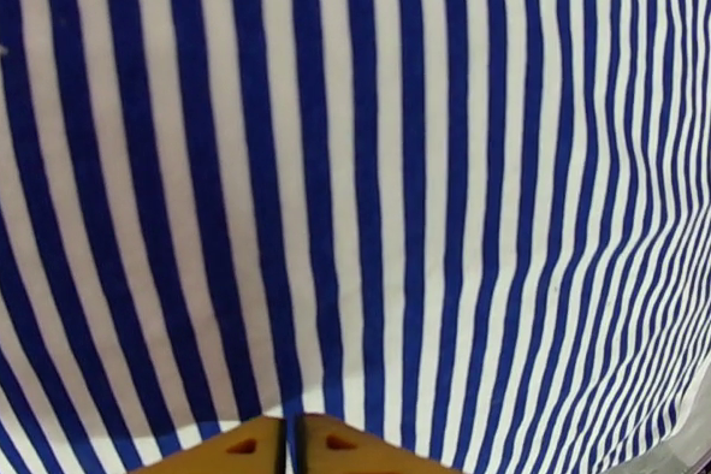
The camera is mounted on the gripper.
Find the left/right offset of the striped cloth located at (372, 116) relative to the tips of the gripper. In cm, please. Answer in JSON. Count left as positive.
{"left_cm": -1.1}
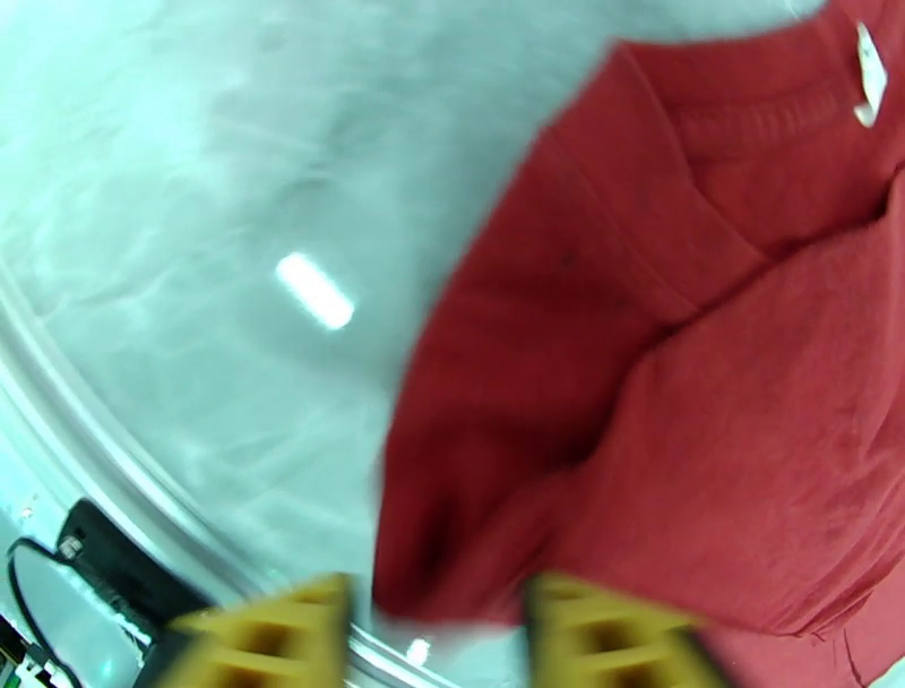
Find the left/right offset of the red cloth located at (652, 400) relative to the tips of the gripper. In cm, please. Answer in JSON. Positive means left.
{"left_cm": -4.6}
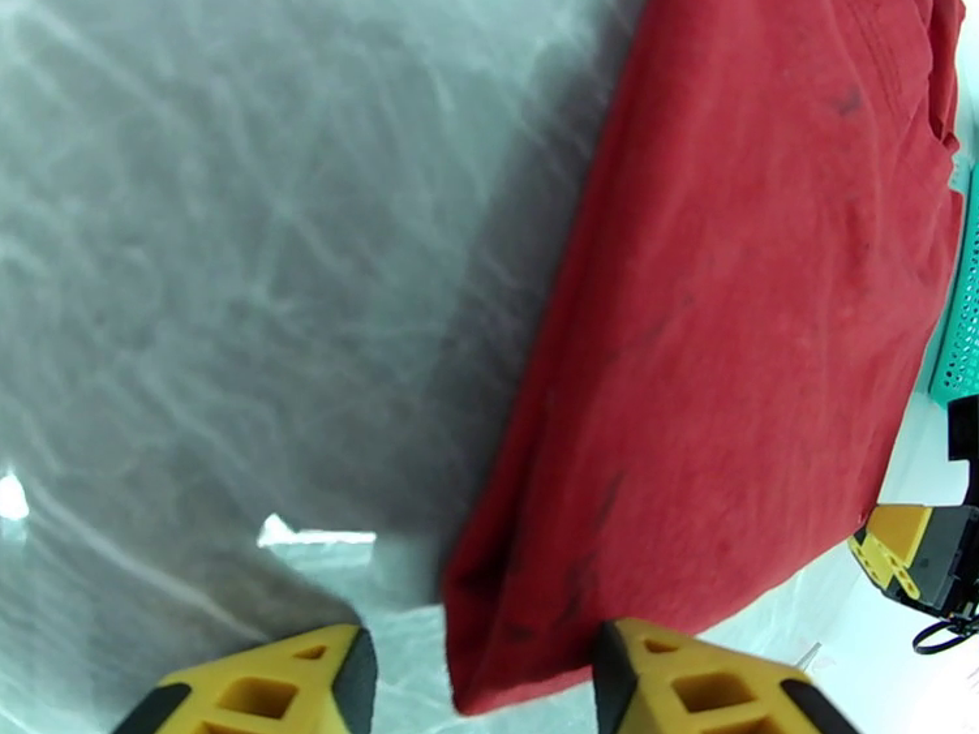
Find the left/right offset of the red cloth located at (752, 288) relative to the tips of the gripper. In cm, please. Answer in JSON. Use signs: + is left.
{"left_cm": -5.2}
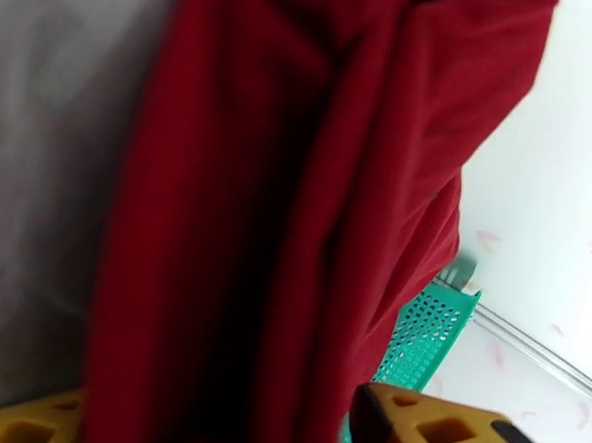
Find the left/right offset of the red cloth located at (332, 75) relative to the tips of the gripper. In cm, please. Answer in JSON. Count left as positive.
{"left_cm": -1.4}
